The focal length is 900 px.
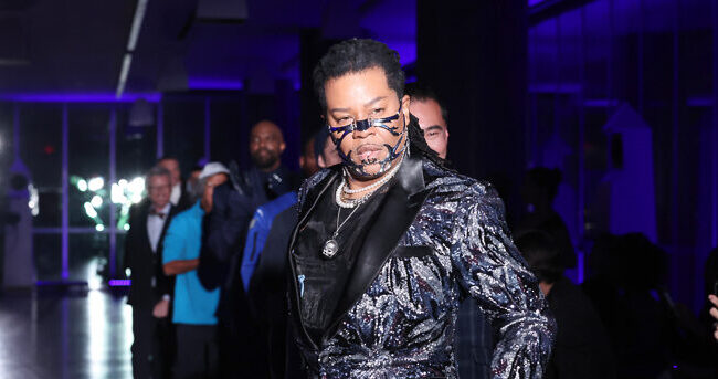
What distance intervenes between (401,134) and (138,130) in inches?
580

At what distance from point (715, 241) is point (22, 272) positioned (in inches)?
429

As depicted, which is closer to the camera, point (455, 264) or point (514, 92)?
point (455, 264)

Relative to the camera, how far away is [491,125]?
531 cm

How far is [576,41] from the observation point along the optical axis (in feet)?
29.8

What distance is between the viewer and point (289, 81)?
1532 cm

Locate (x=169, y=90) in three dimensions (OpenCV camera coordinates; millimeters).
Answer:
(-1932, -1014, 9180)

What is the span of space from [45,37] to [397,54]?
35.6ft

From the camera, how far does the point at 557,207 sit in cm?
831

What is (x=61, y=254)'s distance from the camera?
55.7 ft

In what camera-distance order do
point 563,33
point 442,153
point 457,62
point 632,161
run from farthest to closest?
point 563,33 → point 632,161 → point 457,62 → point 442,153

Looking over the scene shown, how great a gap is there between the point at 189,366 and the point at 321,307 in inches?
128

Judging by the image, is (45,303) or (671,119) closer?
(671,119)

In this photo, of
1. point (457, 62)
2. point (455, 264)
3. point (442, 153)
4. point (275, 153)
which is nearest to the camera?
point (455, 264)

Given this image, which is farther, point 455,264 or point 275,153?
point 275,153

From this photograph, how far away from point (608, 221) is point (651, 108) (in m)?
1.11

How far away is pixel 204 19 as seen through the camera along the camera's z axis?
5.75 m

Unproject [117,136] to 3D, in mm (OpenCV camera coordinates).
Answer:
(-4622, -1015, 17234)

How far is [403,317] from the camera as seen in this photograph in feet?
5.05

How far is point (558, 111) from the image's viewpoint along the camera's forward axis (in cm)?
910

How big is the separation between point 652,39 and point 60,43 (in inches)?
316

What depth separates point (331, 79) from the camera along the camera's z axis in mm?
1616

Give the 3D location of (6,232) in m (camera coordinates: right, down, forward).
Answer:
(-5.35, 0.65, 13.64)
